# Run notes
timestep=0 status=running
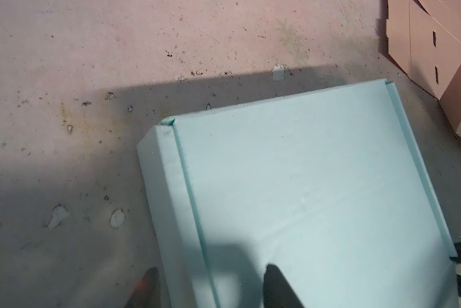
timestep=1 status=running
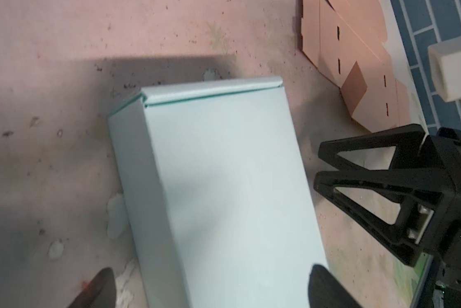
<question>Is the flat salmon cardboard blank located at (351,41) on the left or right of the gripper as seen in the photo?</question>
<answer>right</answer>
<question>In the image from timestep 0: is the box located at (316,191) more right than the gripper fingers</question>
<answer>yes</answer>
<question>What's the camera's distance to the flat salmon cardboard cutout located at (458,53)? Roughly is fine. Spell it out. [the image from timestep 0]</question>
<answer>thirty-three centimetres</answer>
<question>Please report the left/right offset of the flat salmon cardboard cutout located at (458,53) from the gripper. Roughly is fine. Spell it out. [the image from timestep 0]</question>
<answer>right: thirty centimetres</answer>
